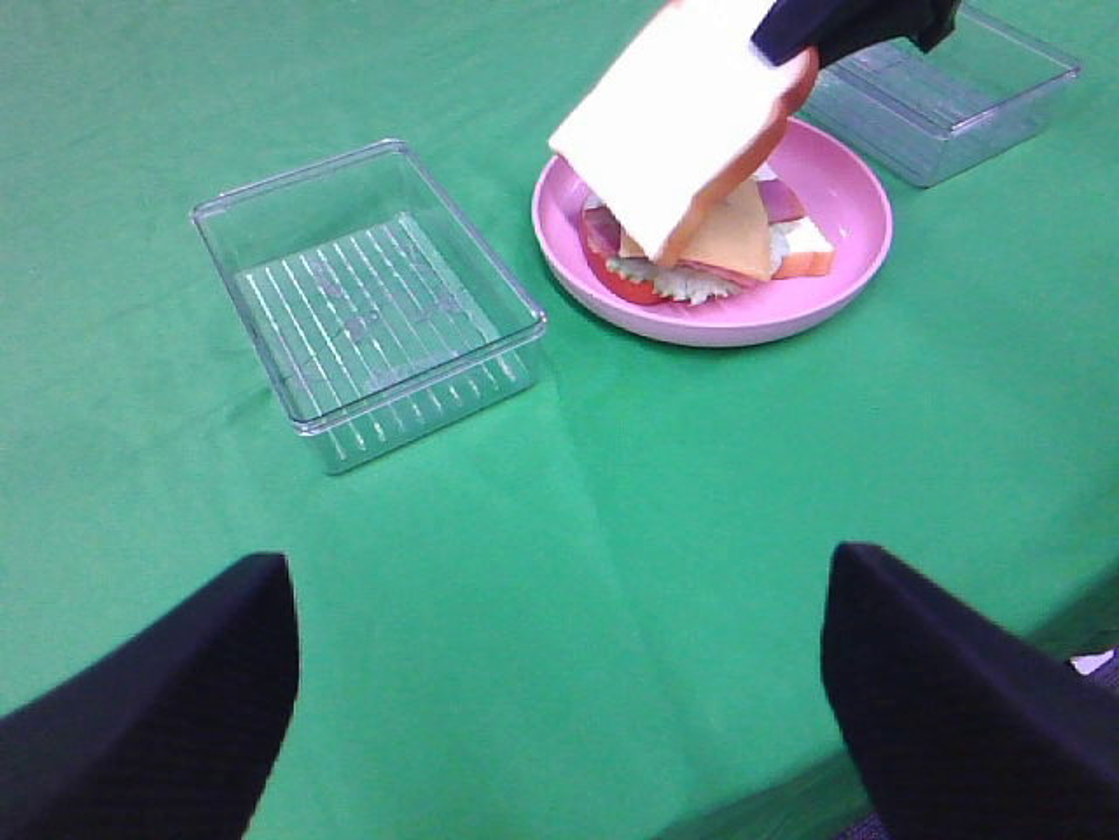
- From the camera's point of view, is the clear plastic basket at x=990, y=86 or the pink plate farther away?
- The clear plastic basket
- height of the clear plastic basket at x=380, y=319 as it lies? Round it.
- 5 cm
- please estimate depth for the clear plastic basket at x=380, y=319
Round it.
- 50 cm
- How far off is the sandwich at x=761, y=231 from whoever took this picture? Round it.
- 48 cm
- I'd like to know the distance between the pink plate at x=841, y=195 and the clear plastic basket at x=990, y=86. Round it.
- 19 cm
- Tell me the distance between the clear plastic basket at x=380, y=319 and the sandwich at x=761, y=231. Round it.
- 22 cm
